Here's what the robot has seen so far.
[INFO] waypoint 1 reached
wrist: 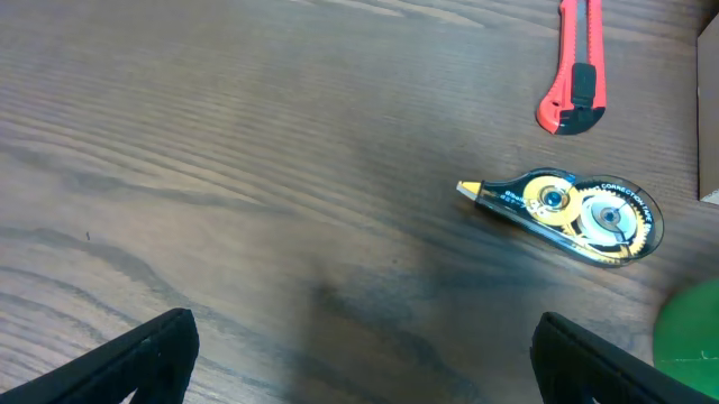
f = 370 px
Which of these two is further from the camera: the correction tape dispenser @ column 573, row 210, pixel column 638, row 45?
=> Pixel column 638, row 45.
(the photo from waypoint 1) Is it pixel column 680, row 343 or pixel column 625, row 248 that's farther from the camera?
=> Pixel column 625, row 248.
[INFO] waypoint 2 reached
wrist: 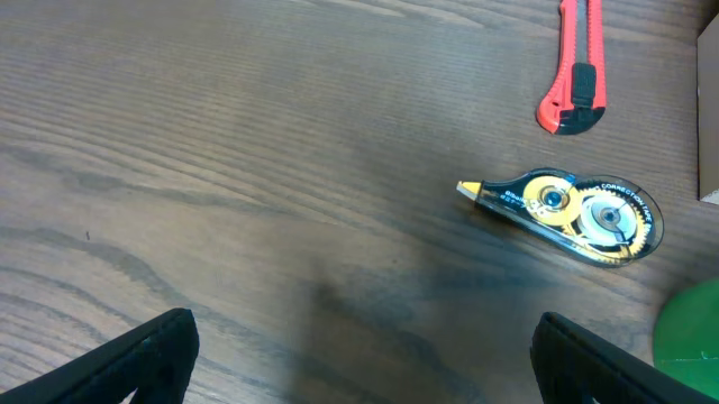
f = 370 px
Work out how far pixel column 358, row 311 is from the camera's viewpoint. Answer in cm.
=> 19.6 centimetres.
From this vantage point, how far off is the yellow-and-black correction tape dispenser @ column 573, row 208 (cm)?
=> 20.2 centimetres.
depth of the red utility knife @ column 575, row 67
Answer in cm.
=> 25.4 centimetres.
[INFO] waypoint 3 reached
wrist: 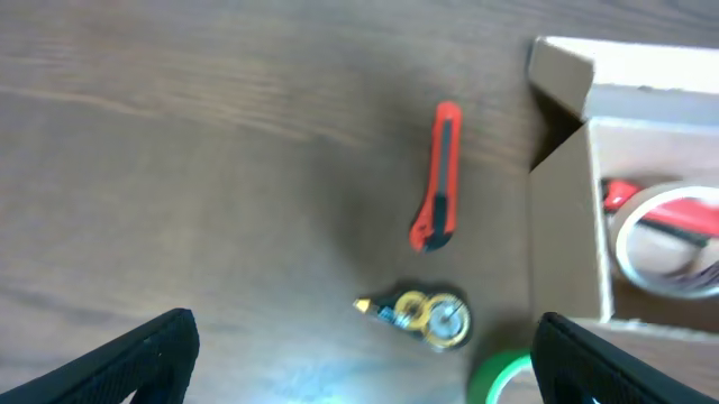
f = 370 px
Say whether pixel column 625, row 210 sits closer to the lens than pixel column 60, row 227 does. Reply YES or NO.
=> YES.
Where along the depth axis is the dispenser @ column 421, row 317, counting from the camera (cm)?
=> 31.2 centimetres.
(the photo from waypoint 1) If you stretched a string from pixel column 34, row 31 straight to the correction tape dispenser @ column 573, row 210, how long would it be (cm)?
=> 50.3 centimetres.
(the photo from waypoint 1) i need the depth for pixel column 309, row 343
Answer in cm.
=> 18.9 centimetres.
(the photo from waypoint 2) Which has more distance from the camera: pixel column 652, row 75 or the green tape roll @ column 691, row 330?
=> Pixel column 652, row 75.
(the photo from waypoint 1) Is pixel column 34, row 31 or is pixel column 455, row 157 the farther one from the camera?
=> Pixel column 34, row 31.
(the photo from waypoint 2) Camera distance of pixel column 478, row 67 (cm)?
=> 28.8 centimetres.
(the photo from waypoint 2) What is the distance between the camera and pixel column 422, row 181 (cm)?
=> 23.6 centimetres.
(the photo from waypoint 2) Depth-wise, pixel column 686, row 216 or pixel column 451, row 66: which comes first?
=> Pixel column 686, row 216.
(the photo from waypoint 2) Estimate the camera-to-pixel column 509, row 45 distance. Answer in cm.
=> 30.1 centimetres.
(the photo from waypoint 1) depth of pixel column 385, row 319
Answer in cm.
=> 19.3 centimetres.
